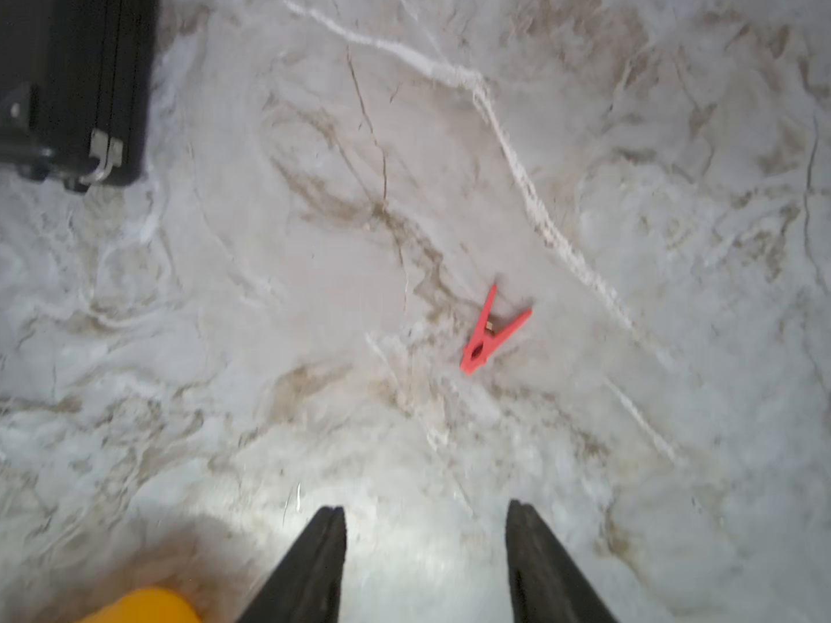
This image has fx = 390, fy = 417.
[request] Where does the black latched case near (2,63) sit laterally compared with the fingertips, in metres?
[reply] 0.247 metres left
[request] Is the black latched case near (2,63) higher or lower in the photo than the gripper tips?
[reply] higher
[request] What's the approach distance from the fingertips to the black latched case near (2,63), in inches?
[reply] 7.6 inches
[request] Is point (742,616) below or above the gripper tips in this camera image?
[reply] below
